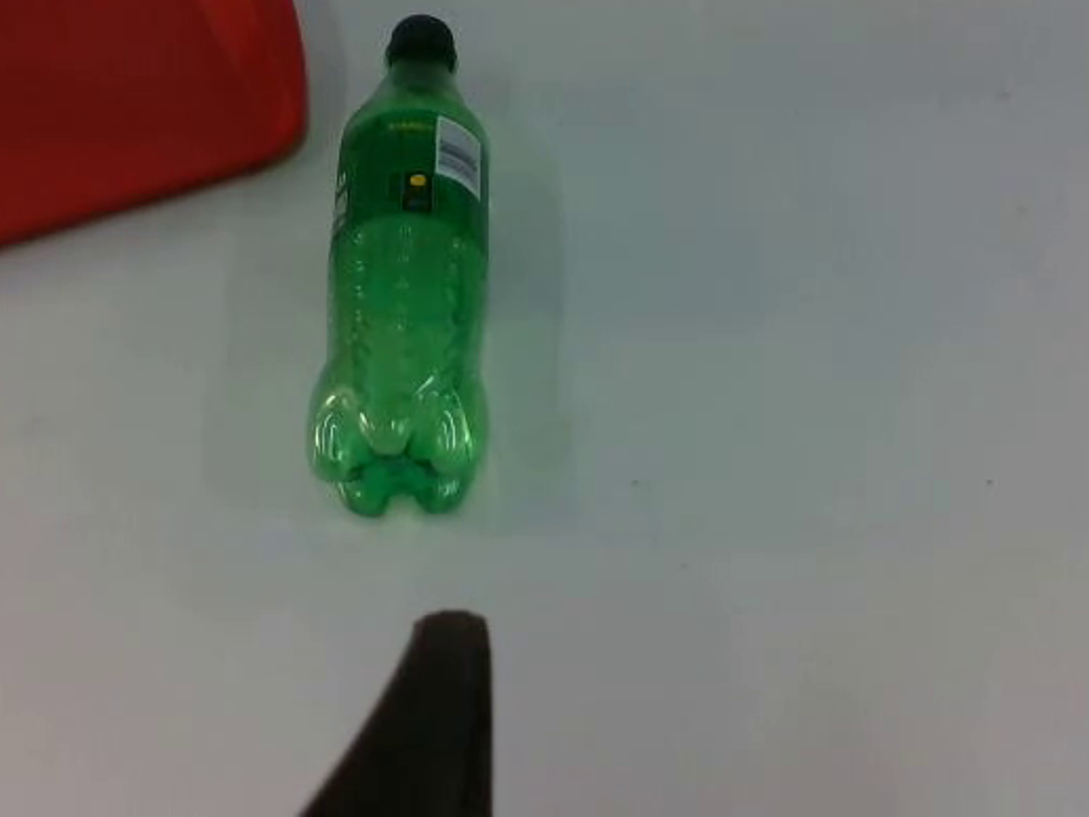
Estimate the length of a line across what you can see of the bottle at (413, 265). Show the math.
Actual span: about 5.7 cm
Edges: (331, 264), (484, 266)
Span in pixels = sqrt((484 - 331)^2 + (266 - 264)^2) = 153 px
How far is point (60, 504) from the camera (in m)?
0.462
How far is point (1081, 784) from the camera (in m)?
0.394
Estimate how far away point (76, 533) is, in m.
0.455
